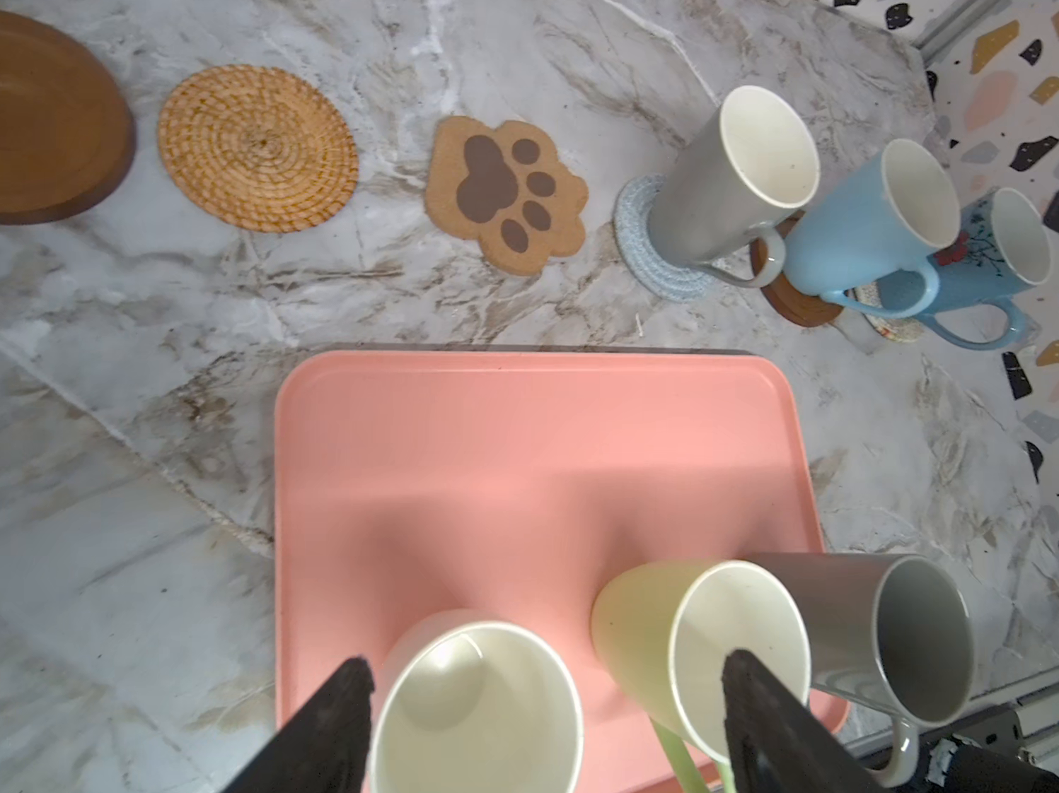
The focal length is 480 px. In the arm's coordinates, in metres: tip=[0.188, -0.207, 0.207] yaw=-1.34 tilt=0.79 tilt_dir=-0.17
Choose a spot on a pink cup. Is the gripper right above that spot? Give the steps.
Pink cup: at (477, 718)
Going straight down, the gripper lands at: (443, 620)
Error right in the picture ≈ 0.036 m
Error up in the picture ≈ -0.058 m
Picture right, in the arm's axes = (cos(yaw), sin(yaw)) = (cos(-1.34), sin(-1.34)) = (0.229, -0.973)
Picture up, in the arm's axes = (-sin(yaw), cos(yaw)) = (0.973, 0.229)
Move = error right * picture right + error up * picture up = 0.036 * (0.229, -0.973) + (-0.058) * (0.973, 0.229) = (-0.048, -0.048) m
New position = tip + move = (0.188, -0.207) + (-0.048, -0.048) = (0.140, -0.255) m
Distance to move = sqrt((-0.048)^2 + (-0.048)^2) = 0.068 m
Lined up (within 0.02 m)? 0.068 >= 0.02, so no
